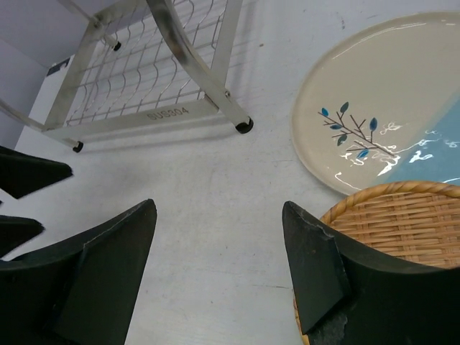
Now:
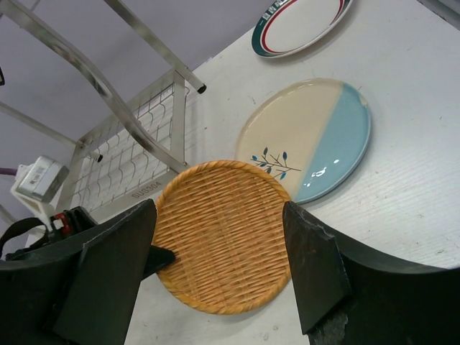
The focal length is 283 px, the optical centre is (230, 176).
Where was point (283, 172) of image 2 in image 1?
[364, 148]
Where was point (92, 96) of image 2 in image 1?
out of view
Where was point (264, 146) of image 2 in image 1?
[344, 100]
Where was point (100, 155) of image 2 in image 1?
[118, 43]
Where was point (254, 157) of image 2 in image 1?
[324, 111]
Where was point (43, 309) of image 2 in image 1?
on the gripper
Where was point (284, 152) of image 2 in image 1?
[374, 119]
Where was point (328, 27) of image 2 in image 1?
out of view
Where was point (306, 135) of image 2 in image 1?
[418, 103]
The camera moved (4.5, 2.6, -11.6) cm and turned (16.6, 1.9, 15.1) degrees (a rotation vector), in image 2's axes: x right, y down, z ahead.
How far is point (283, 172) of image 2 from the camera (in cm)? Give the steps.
Same point in image 1: (364, 148)
Lens distortion: small
Corrected for the turn = (364, 148) rotated by (-16.6, -1.9, -15.1) degrees = (351, 197)
Disparity in x = 351 - 283 = 68 px
Pixels from centre = 351 - 230 = 121 px
Depth = (focal length * move right - pixels from centre * move ahead) / disparity = (283 * 4.5 - 121 * (-11.6)) / 68 = (1273.5 - (-1403.6)) / 68 = 2677.1 / 68 = 39.4 cm
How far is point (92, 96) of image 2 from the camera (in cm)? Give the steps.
Same point in image 1: out of view, so can't triangulate
Depth by eye ~ 73.6 cm
